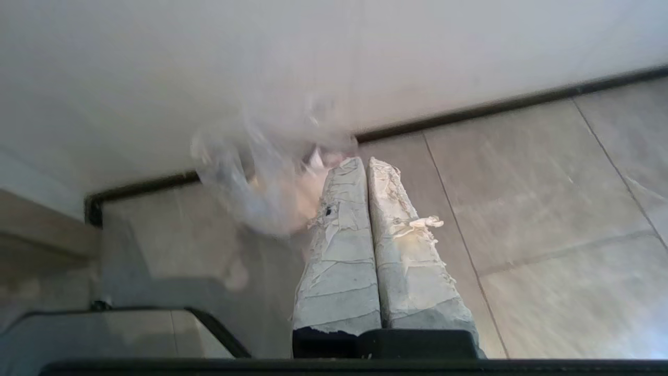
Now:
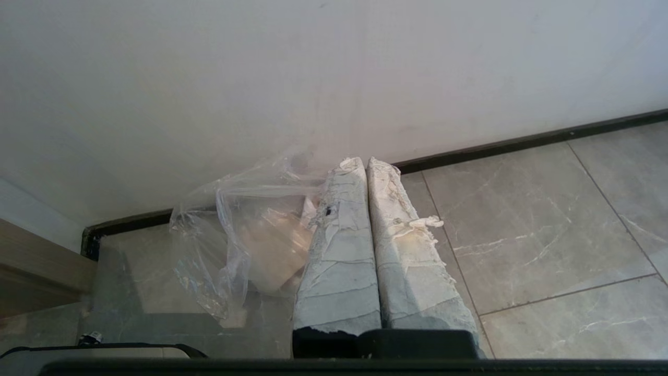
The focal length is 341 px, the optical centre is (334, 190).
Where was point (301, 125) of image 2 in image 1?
[299, 86]
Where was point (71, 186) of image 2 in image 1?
[68, 154]
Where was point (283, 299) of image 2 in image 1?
[286, 261]
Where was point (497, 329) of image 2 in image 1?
[495, 287]
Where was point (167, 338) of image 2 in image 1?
[176, 300]
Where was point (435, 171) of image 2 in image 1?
[436, 131]
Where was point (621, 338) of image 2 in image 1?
[613, 293]
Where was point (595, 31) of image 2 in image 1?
out of view
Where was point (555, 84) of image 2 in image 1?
[564, 38]
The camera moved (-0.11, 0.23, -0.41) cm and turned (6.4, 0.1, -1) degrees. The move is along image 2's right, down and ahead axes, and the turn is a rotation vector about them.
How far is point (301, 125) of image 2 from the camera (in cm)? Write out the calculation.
Same point in image 1: (299, 86)
Lens distortion: small
With the camera's turn undone = (299, 86) rotated by (-6.4, -0.1, 1) degrees = (301, 126)
Parallax in y = 126 − 125 = 1 px, too small to triangulate
Estimated depth ≈ 63.9 cm
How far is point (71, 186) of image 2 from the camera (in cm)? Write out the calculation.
Same point in image 1: (68, 154)
Lens distortion: small
With the camera's turn undone = (68, 154) rotated by (-6.4, -0.1, 1) degrees = (69, 188)
Parallax in x = 69 − 71 = -2 px, too small to triangulate
Estimated depth ≈ 64.9 cm
